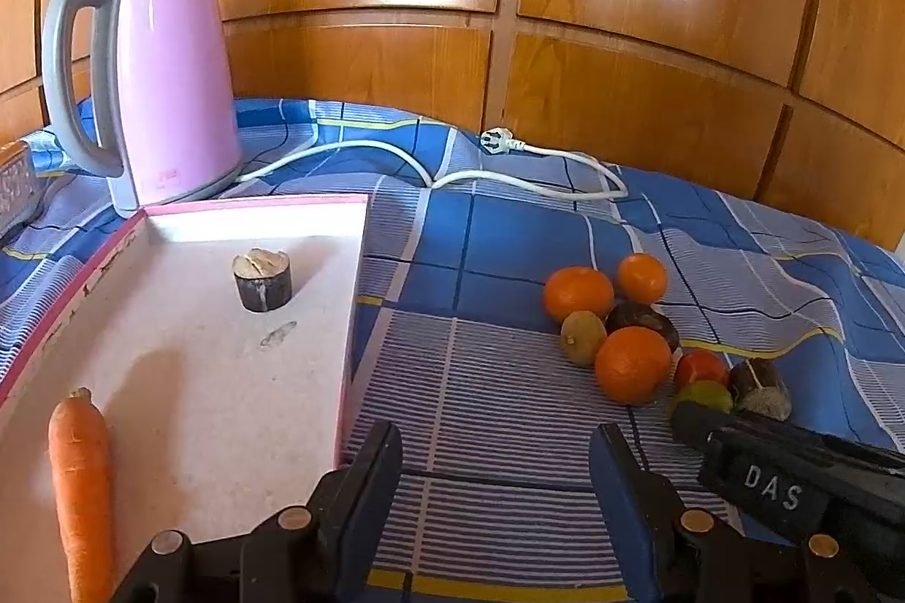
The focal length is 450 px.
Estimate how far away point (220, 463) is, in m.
0.153
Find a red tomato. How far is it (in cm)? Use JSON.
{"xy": [698, 363], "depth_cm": 22.2}
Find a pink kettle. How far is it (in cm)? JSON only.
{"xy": [162, 93], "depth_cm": 25.9}
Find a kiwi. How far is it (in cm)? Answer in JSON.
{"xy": [629, 314], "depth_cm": 25.2}
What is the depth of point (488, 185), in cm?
36.5
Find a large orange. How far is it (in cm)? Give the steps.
Position in the image: (572, 287)
Edge pixels: (543, 297), (613, 290)
Apparent size = √((613 − 543)² + (297 − 290)²) = 70 px
Real size ≈ 4.2 cm
Distance from the camera = focal length × real size ÷ apparent size = 450 × 4.2 ÷ 70 = 27.0 cm
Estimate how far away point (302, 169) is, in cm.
39.0
